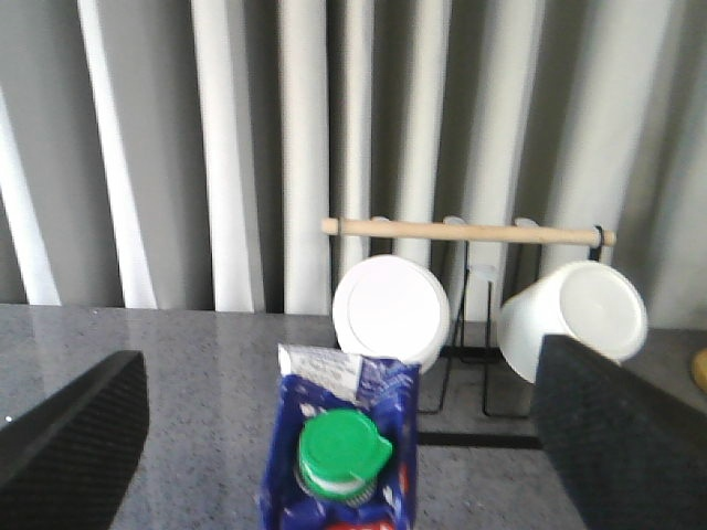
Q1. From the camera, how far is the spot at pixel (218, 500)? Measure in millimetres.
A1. 404 millimetres

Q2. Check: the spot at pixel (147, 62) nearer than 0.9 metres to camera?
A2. Yes

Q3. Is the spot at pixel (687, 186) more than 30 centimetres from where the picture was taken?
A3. Yes

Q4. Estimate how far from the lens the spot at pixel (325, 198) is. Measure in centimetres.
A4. 57.0 centimetres

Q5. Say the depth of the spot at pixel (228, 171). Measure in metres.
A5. 0.565 metres

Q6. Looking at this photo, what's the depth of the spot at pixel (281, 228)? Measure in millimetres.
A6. 623 millimetres

